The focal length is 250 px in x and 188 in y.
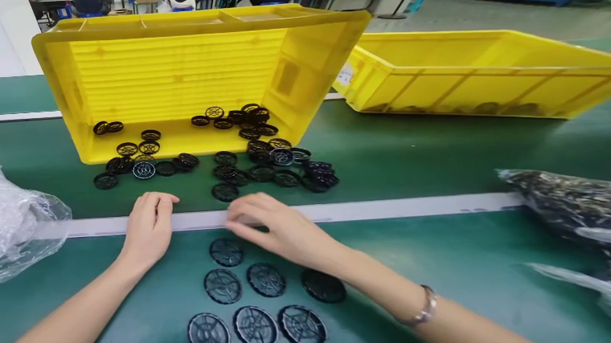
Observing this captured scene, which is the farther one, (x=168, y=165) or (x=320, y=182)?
(x=320, y=182)

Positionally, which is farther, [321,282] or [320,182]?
[320,182]

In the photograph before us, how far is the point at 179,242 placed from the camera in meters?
0.392

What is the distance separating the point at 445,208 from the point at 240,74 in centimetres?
47.0

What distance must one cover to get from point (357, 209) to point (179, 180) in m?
0.295

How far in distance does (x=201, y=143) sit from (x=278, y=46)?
0.312 m

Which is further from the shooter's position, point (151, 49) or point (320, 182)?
point (320, 182)

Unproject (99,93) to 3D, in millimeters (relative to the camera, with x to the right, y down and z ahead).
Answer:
(-389, -213, 417)

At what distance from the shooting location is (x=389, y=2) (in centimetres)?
547.5

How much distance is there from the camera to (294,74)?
556 millimetres

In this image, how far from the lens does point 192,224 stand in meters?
0.399

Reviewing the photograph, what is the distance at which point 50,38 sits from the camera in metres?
0.189

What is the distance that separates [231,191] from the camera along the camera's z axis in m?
0.496

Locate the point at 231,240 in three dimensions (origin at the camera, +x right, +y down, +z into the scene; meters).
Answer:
(-0.098, 0.143, 0.424)

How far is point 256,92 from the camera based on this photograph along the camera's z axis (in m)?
0.643

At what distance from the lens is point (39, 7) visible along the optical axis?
2179 millimetres

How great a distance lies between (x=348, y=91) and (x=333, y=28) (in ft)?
1.488

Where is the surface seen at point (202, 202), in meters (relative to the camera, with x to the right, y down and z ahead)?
(-0.155, 0.082, 0.458)

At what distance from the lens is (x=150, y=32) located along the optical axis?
10.34 inches

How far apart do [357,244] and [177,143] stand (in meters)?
0.363

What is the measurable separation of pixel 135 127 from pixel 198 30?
35.8 centimetres
